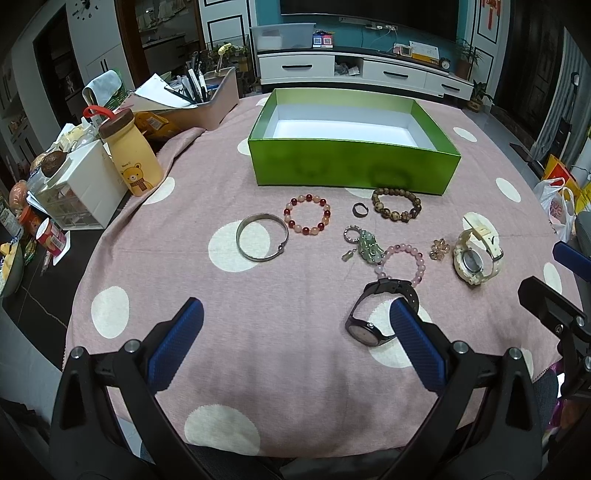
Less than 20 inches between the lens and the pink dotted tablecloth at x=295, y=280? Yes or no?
yes

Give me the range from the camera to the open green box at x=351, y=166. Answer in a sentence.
The estimated depth of the open green box at x=351, y=166 from the camera is 10.4 inches.

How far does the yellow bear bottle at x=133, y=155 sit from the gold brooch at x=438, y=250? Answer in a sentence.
The vector from the gold brooch at x=438, y=250 to the yellow bear bottle at x=133, y=155 has a length of 17.0 inches.

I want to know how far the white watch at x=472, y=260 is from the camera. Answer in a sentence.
Measured from the camera, the white watch at x=472, y=260 is 8.0 inches away.

